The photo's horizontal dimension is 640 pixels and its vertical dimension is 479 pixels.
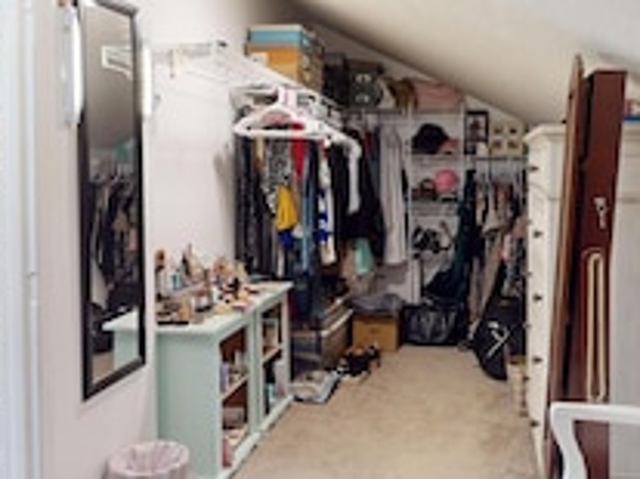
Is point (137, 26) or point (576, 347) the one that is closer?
point (576, 347)

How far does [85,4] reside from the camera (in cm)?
262

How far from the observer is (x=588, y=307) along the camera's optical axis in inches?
94.0

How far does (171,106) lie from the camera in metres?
3.52

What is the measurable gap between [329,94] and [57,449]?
3537 mm

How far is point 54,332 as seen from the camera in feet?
8.37

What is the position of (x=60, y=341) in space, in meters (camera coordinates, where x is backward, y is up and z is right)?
(-2.59, -0.32, -0.83)

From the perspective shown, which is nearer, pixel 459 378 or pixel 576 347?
pixel 576 347

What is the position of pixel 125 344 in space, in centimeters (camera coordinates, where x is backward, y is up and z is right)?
(-304, -39, -73)

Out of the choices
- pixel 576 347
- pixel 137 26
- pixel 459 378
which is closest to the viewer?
pixel 576 347

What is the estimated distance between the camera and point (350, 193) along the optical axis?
528cm

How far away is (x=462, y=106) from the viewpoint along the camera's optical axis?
579cm

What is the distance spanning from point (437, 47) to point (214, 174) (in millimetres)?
1409

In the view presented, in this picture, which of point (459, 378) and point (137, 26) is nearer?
point (137, 26)

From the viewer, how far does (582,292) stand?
2.39 meters

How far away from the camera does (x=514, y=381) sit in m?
4.43

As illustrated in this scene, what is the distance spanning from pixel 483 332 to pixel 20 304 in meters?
3.35

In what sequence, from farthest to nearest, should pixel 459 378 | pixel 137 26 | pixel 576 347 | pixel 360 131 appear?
pixel 360 131
pixel 459 378
pixel 137 26
pixel 576 347

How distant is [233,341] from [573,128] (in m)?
2.09

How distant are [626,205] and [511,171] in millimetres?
3133

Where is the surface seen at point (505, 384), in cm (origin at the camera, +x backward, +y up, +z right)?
(-472, -88, 116)

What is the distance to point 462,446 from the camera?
12.2 feet

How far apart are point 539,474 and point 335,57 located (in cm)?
366
